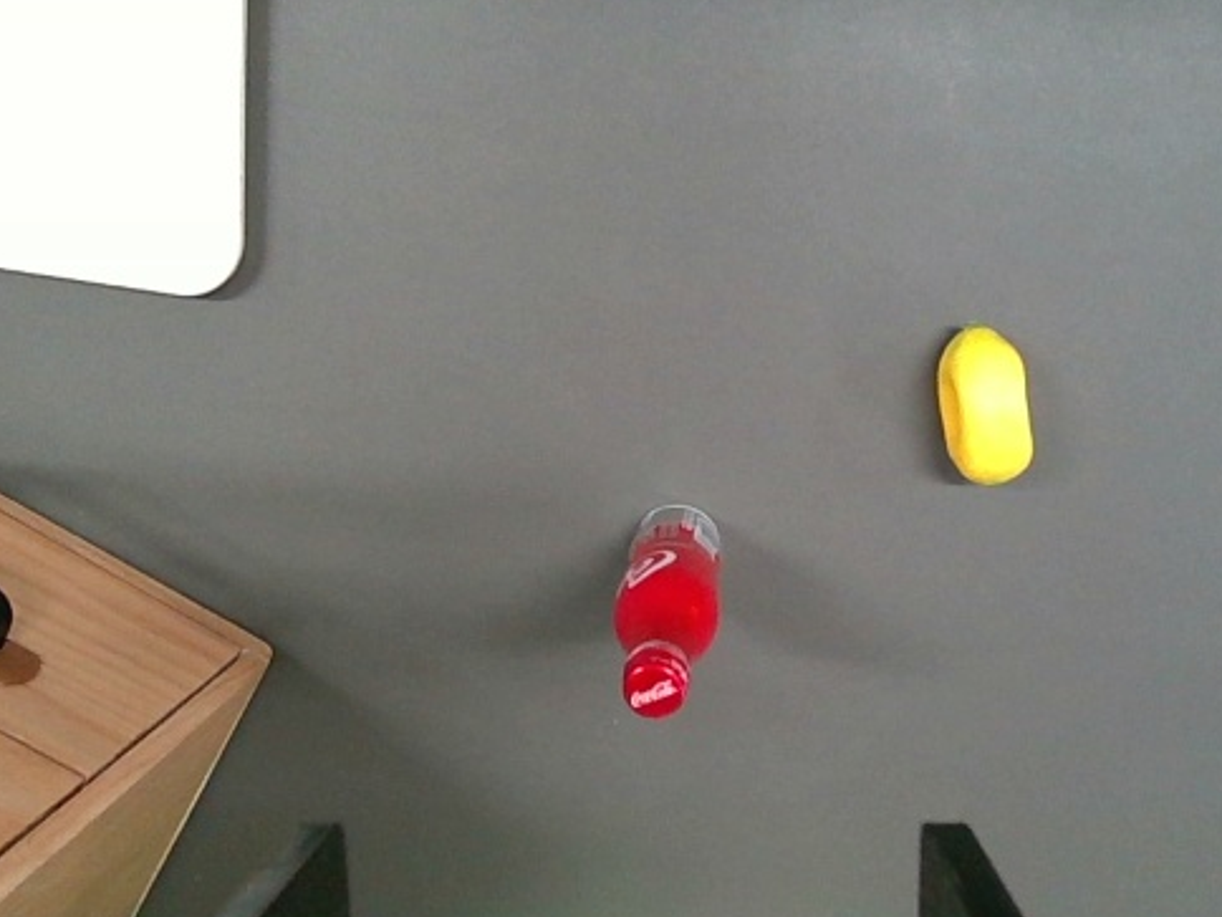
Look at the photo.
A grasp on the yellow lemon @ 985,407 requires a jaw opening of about 4.8cm.
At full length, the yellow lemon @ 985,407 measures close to 8.8cm.
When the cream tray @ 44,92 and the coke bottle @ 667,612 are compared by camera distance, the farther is the cream tray.
